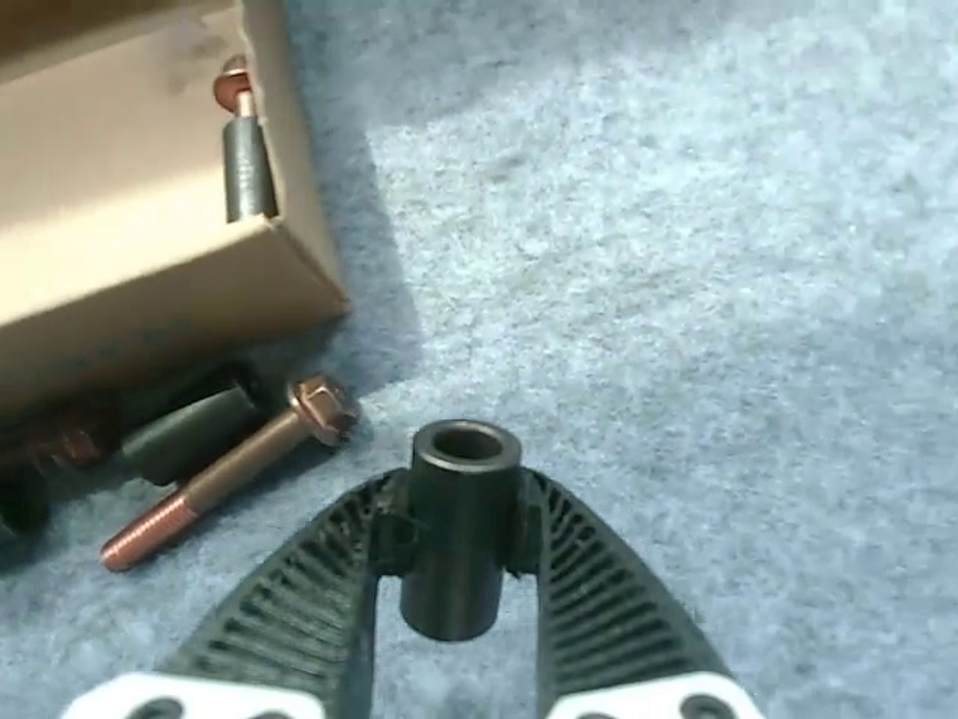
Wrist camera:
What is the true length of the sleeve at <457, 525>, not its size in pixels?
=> 3.7 centimeters
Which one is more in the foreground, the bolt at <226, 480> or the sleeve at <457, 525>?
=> the sleeve
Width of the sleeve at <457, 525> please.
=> 1.6 centimeters
